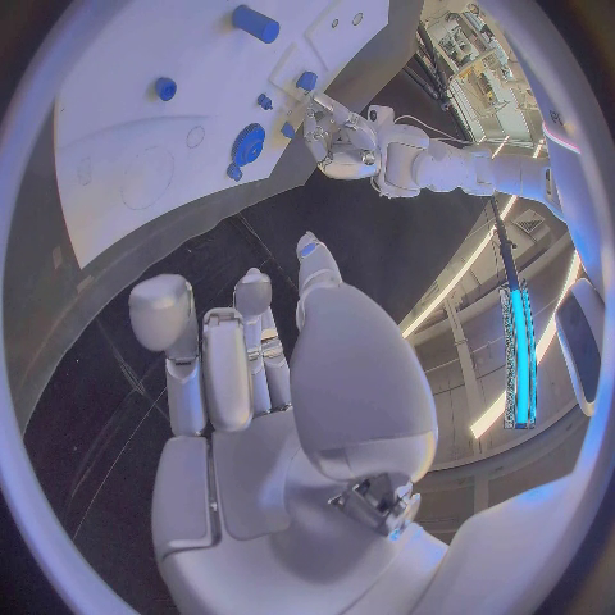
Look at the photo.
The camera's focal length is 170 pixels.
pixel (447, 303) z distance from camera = 2000 millimetres
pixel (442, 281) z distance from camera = 2030 millimetres
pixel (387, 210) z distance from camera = 824 millimetres
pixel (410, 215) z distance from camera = 842 millimetres
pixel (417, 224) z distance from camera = 867 millimetres
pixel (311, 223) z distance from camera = 828 millimetres
